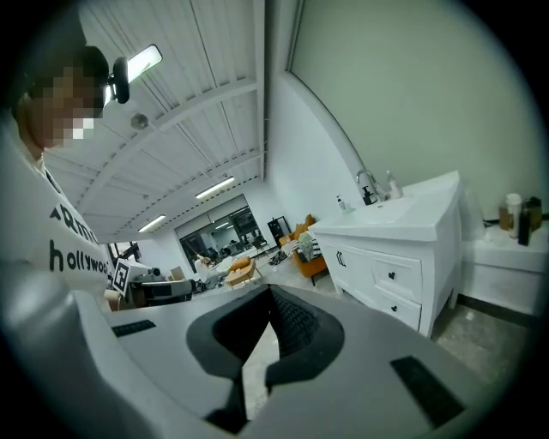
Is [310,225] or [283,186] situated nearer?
[310,225]

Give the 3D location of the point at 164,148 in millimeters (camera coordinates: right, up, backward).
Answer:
(-1831, 1221, -1633)

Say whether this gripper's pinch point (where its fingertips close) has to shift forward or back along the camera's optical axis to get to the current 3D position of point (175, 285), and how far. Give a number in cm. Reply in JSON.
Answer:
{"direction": "forward", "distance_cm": 7.6}

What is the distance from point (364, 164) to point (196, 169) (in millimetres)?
3227

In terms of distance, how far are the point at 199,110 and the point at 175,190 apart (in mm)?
2477

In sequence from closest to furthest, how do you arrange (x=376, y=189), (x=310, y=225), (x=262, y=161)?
(x=376, y=189)
(x=310, y=225)
(x=262, y=161)

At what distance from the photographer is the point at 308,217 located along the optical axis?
7.349ft

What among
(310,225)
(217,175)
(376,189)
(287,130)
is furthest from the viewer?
(217,175)

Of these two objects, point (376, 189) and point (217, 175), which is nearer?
point (376, 189)

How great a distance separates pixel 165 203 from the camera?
2.939 m

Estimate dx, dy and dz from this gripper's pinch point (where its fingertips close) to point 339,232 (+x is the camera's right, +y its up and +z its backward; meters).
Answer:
(0.390, -0.016, -0.590)

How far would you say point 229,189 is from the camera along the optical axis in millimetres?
4415

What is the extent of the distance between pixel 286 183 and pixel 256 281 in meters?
2.227

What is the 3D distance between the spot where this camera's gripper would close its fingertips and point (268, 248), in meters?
4.436

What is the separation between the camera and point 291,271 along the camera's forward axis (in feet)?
7.581

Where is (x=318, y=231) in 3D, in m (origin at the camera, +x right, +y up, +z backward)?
(0.367, -0.081, -1.000)

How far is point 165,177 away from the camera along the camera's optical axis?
2297 millimetres

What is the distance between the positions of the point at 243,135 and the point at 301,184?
167.4 cm

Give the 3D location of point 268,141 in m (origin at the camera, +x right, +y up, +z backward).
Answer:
(-0.086, 1.760, -2.615)

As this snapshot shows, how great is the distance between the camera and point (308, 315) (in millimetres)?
67

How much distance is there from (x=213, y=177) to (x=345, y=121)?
10.460 ft

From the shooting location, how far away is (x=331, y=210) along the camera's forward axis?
1.574 meters

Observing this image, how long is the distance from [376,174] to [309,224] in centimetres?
140.3

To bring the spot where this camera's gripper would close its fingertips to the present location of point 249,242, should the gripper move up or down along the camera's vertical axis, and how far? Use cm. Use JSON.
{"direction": "down", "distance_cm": 69.6}

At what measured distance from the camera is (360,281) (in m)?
0.699

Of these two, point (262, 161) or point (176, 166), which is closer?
point (176, 166)

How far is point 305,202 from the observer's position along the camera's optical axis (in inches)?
89.85
